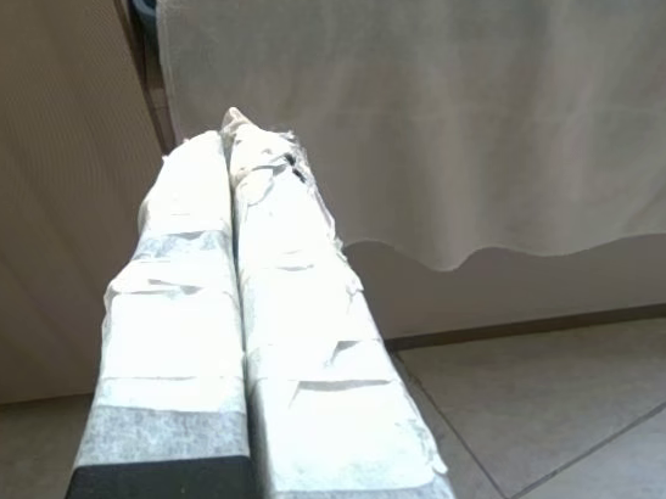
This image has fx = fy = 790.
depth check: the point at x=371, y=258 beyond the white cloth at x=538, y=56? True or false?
true
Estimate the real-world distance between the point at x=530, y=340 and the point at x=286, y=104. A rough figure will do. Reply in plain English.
Somewhere around 0.44 m.
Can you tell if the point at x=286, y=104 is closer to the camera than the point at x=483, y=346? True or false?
true
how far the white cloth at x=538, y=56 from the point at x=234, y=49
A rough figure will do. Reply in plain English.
They're about 0.15 m apart.
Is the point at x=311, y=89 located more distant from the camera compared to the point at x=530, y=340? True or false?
false
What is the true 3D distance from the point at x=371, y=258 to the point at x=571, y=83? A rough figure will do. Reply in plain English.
About 0.20 m.
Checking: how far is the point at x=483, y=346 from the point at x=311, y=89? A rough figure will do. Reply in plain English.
~0.42 m
